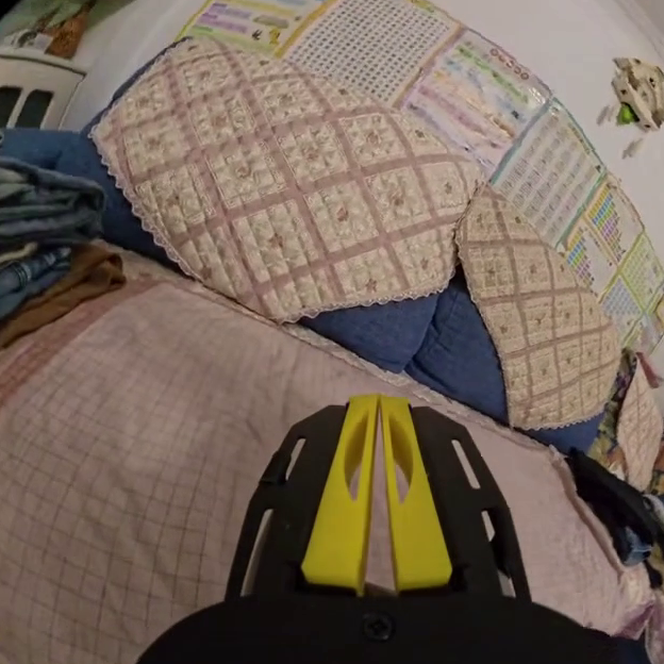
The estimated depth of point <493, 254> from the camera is 77 centimetres.
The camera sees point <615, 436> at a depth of 94 centimetres.
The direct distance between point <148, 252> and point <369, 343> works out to 54 centimetres.
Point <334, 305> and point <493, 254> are 49 centimetres apart.
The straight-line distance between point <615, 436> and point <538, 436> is 67 centimetres.
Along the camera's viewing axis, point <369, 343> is 71 centimetres out.
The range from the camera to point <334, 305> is 65 centimetres.
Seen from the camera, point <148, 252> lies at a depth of 58 centimetres.
